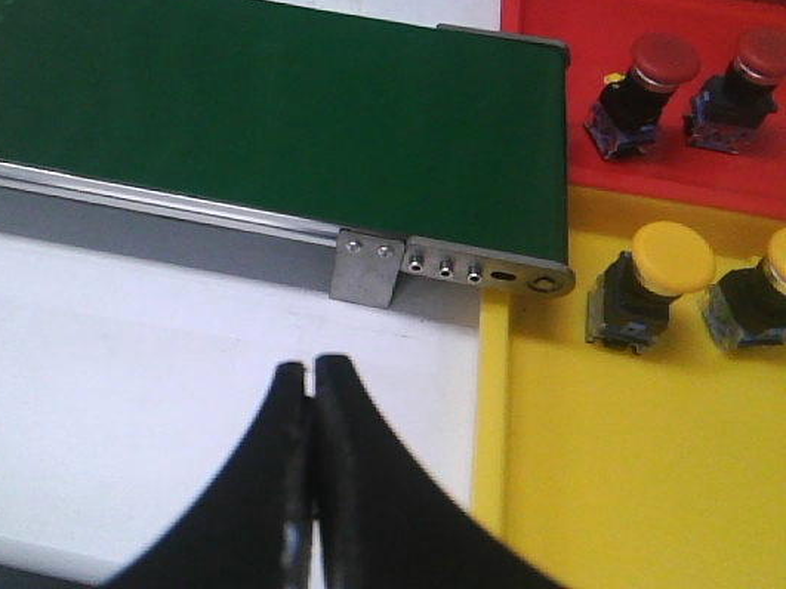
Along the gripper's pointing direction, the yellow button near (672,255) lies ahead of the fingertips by 213 mm.
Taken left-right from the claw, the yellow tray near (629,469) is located 151 mm to the right.
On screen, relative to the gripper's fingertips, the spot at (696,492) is lower.
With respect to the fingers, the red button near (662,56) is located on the right.
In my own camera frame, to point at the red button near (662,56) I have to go up.
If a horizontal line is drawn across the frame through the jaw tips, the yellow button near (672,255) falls above it.
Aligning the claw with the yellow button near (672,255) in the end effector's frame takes 163 mm to the right and 64 mm down.
